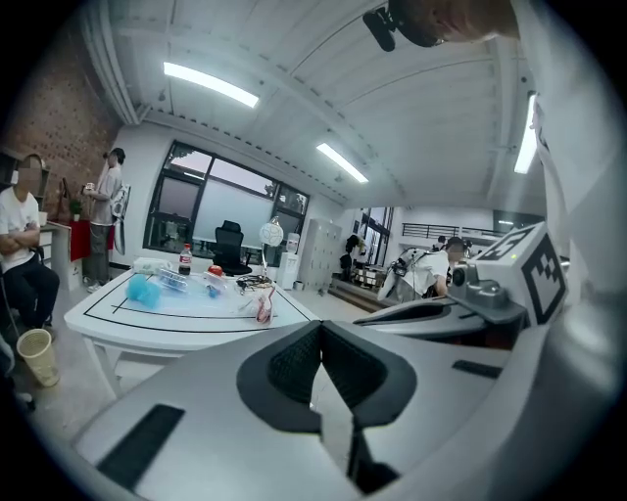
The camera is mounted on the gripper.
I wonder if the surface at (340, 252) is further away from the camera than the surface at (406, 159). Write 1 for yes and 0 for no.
1
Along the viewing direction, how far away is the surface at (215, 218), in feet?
8.9 ft
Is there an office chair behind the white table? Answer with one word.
Yes
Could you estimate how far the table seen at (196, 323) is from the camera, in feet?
1.1 ft
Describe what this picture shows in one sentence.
A fisheye view over a gripper's dark-padded jaws shows a bright room with a cluttered white table, several people, a brick wall and large windows.
